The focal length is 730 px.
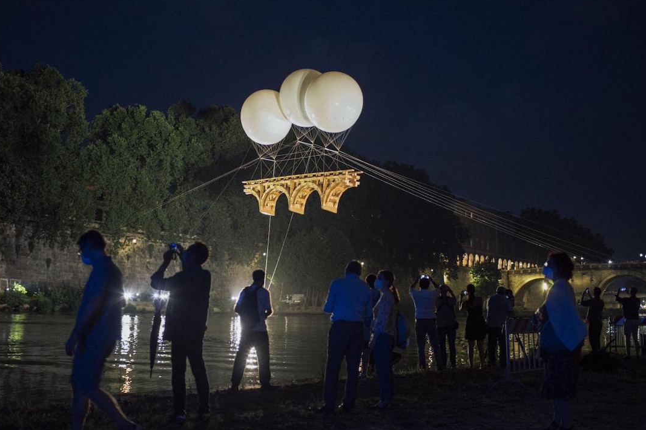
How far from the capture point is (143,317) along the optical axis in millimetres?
37188

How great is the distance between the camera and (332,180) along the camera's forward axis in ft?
97.5

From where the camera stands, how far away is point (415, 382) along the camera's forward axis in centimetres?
1052

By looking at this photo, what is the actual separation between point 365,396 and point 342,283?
2006 millimetres

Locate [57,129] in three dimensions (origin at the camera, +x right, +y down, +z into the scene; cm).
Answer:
(-1492, -484, 4105)

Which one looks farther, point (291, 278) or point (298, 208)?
point (291, 278)

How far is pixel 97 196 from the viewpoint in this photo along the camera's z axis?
44.7 meters

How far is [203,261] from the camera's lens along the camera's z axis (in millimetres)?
7208

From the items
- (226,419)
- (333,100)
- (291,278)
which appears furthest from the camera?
(291,278)

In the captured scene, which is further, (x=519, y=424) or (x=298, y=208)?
(x=298, y=208)

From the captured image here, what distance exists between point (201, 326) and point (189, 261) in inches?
25.0

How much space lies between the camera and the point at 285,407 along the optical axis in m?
8.00

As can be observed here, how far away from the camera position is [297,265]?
5124cm

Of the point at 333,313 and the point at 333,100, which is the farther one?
the point at 333,100

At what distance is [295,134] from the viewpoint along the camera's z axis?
2259 centimetres

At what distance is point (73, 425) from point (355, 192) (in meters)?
51.4

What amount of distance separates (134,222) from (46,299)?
35.6ft

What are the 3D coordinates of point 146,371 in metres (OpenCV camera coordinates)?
(-3.05, 2.70, 12.59)

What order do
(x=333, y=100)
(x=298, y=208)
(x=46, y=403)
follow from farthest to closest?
1. (x=298, y=208)
2. (x=333, y=100)
3. (x=46, y=403)

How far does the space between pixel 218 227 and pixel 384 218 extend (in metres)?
15.4

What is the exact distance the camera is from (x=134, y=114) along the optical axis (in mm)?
48057

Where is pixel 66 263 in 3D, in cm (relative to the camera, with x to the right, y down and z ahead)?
(-1475, 282, 4189)

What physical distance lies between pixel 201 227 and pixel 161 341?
3009 cm
